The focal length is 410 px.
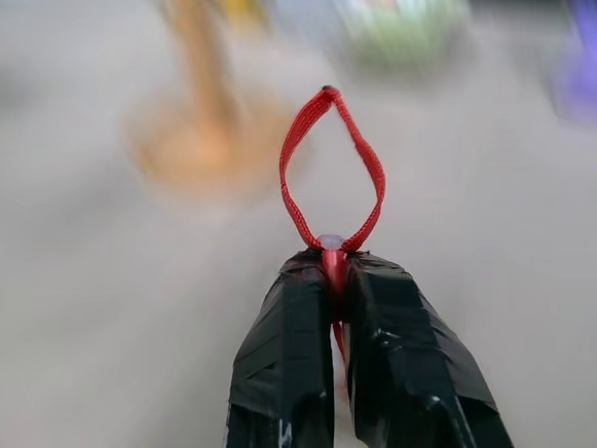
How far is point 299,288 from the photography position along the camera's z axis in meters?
0.076

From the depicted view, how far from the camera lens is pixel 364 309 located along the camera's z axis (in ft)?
0.228

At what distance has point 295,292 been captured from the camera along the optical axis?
75mm

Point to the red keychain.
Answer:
(334,171)

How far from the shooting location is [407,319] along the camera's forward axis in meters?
0.067

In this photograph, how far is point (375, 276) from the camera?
7.7cm
